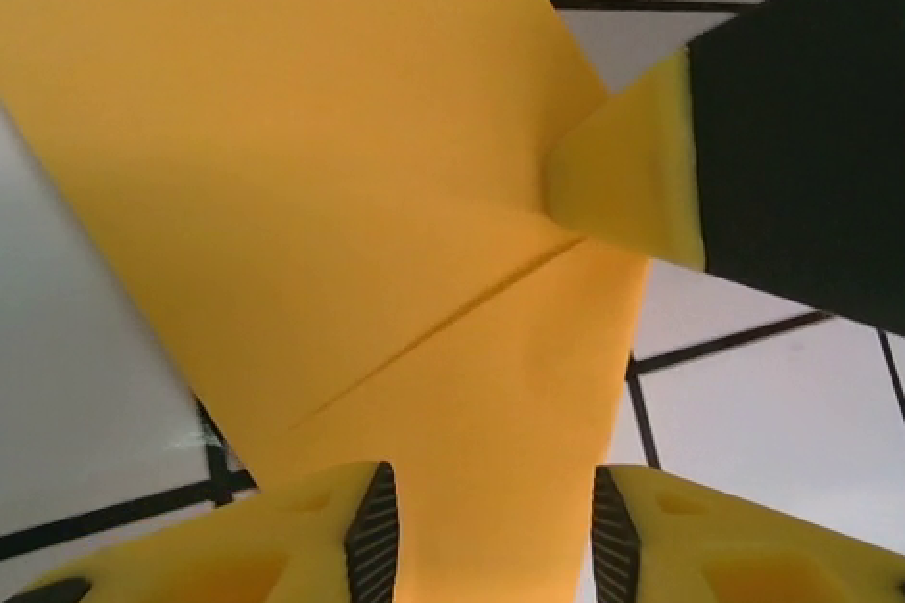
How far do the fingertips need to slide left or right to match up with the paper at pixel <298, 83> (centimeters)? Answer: 4.0 cm left
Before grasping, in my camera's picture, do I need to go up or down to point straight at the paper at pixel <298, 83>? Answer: Up
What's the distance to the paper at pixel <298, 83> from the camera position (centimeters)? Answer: 15.6 cm
